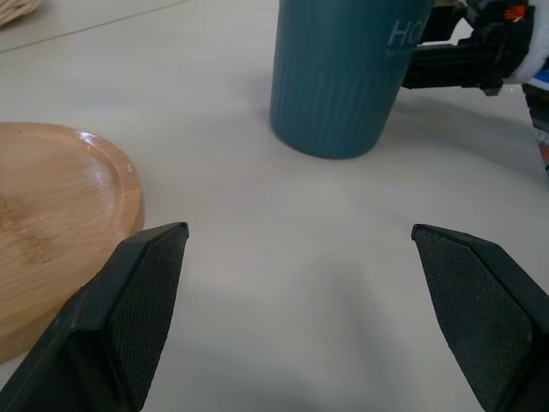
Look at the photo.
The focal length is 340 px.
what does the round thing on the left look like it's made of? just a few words light-coloured wood
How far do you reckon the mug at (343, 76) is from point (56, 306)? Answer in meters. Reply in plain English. The Euclidean distance from the mug at (343, 76) to point (56, 306) measures 0.156 metres.
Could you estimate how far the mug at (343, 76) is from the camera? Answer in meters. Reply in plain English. The picture puts the mug at (343, 76) at a depth of 0.165 metres.
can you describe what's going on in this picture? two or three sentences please a gripper with two dark fingers is open over a pale tabletop. a teal cup-like object with pale lettering stands near the top, and part of a round wooden plate or board is on the left. some black equipment shows at the upper right.
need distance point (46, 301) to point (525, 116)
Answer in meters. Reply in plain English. The straight-line distance between point (46, 301) and point (525, 116) is 0.345 metres.
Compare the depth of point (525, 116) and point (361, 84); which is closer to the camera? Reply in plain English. Between point (525, 116) and point (361, 84), the one that comes first in depth is point (361, 84).
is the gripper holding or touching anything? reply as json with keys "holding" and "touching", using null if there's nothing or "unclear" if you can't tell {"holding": null, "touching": "unclear"}
